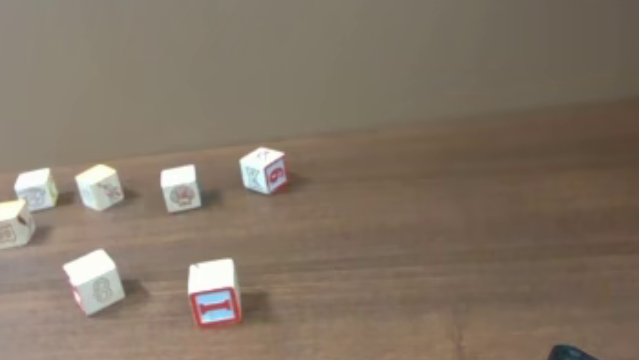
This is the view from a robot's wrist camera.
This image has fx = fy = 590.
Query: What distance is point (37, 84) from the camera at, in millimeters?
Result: roughly 598 mm
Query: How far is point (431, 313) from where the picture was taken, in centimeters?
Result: roughly 37.7 cm
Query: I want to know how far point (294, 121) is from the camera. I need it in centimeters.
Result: roughly 63.0 cm
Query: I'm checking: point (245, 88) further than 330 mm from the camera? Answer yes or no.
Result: yes
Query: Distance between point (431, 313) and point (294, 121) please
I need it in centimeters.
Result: roughly 30.6 cm
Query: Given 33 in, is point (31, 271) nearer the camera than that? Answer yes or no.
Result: yes
